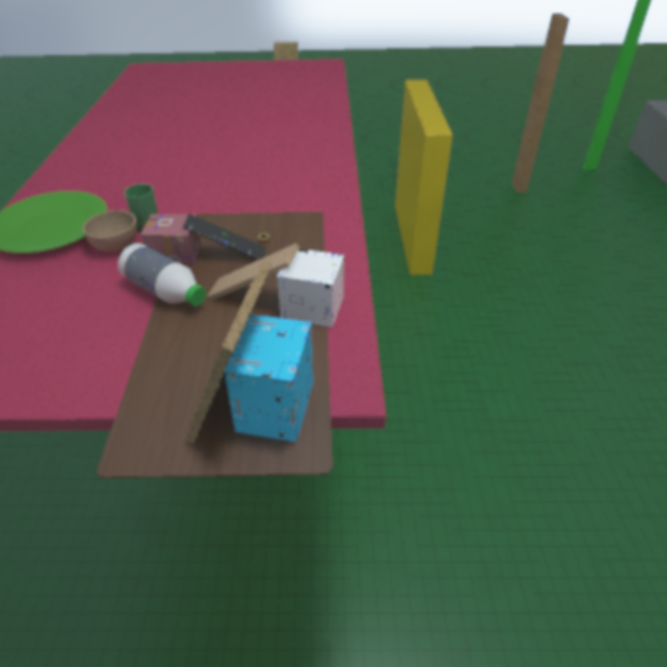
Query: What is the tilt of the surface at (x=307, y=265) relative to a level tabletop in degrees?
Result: 0
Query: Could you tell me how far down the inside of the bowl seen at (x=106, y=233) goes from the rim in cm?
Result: 4.0
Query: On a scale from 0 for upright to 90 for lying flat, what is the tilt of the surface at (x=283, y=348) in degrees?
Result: 90
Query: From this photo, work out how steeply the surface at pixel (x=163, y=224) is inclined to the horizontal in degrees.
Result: 0
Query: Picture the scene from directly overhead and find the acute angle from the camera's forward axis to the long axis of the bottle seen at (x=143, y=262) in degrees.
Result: 54
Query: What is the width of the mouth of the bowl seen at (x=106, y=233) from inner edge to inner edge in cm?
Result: 8.3
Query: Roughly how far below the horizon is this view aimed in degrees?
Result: 44
